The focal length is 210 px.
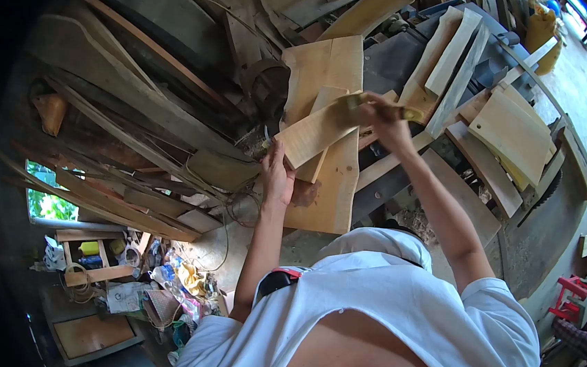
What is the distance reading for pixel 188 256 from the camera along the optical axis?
5.644 feet

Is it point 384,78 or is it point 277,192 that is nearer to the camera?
point 277,192

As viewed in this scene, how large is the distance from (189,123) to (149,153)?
349 millimetres

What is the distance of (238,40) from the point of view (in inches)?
38.23

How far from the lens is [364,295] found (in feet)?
0.595

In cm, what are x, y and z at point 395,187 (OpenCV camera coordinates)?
(25.3, 0.8, 48.6)

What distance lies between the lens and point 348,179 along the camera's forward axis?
48.9 cm

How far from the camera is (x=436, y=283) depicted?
153mm

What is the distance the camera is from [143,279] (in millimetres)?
1793

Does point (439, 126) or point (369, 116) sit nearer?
point (369, 116)

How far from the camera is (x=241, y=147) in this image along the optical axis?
62.37 inches

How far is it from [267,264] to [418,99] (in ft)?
1.750

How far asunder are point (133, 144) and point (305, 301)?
4.253 ft

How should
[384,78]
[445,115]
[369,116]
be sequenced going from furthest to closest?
[384,78] > [445,115] > [369,116]

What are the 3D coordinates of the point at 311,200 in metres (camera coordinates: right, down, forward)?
(0.044, 0.042, 0.518)

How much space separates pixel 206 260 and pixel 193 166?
0.910 meters

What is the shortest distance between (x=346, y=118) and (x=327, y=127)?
0.047 m

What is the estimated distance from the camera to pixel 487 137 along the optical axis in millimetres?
330

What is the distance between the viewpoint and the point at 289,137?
0.423 m

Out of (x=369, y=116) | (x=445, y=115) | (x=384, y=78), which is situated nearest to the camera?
(x=369, y=116)

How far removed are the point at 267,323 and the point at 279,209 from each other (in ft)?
0.754

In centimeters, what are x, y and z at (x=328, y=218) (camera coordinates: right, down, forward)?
(8.2, 8.3, 49.0)
